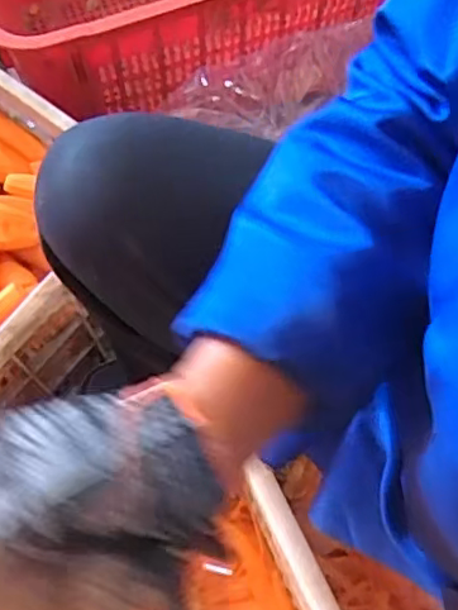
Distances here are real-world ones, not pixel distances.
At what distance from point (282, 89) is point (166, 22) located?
18.8cm

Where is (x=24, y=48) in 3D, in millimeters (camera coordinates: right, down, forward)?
(-231, -290, 794)

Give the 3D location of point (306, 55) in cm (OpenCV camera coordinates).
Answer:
(9.9, -32.0, 90.6)

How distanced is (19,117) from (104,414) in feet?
2.137

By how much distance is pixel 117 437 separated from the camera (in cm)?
28.6

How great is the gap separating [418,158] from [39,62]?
59.9cm

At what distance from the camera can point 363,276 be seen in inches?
13.45

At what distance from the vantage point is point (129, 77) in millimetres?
917

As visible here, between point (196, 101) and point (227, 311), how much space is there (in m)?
0.600

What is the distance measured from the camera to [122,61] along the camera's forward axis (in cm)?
86.9

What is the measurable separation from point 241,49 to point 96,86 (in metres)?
0.192

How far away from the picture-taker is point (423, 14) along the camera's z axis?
1.128 ft

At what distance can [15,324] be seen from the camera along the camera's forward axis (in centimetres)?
67.4

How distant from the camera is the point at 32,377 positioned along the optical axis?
0.775m

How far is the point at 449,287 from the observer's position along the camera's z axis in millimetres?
304

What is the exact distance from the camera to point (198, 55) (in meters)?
0.909

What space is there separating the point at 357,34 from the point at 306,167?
0.611 m

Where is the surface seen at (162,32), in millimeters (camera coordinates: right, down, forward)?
(-80, -327, 843)
